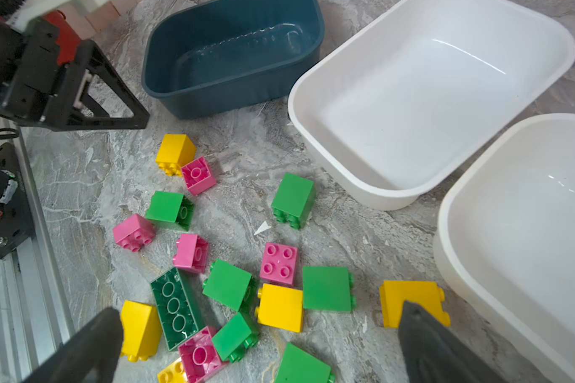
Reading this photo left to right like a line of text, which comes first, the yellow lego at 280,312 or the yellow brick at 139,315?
The yellow brick.
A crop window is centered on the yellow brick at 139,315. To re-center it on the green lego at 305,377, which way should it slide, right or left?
Right.
